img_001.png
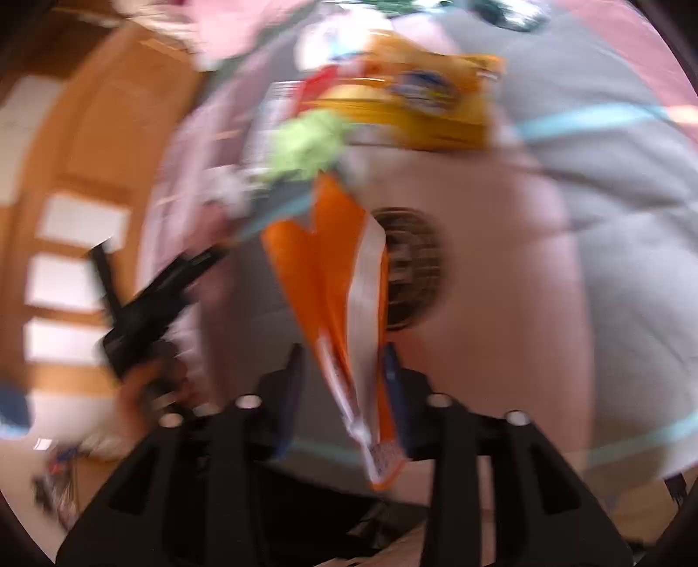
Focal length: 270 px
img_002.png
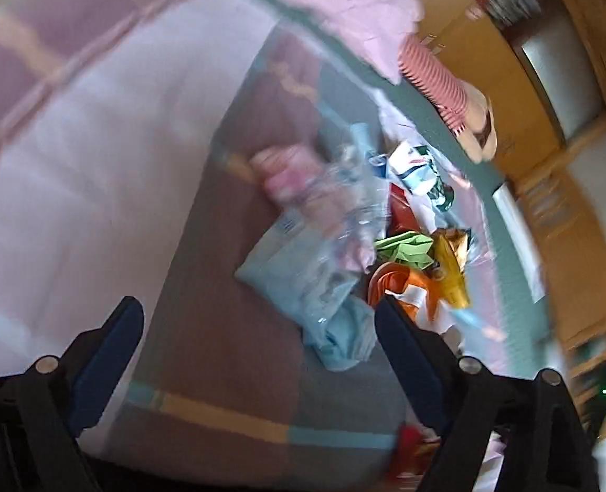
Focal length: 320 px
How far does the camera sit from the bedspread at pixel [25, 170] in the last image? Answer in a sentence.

The depth is 15.9 cm.

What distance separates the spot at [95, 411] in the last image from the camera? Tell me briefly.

Somewhere near 6.6 cm.

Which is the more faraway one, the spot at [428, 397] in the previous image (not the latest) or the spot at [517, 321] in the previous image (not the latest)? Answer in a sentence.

That would be the spot at [517, 321] in the previous image (not the latest).

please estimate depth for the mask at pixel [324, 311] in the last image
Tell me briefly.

Maybe 25.0 cm.

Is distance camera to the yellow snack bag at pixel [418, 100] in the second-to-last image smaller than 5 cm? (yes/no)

no

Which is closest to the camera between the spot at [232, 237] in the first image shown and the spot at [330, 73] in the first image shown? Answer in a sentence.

The spot at [330, 73] in the first image shown is closer.

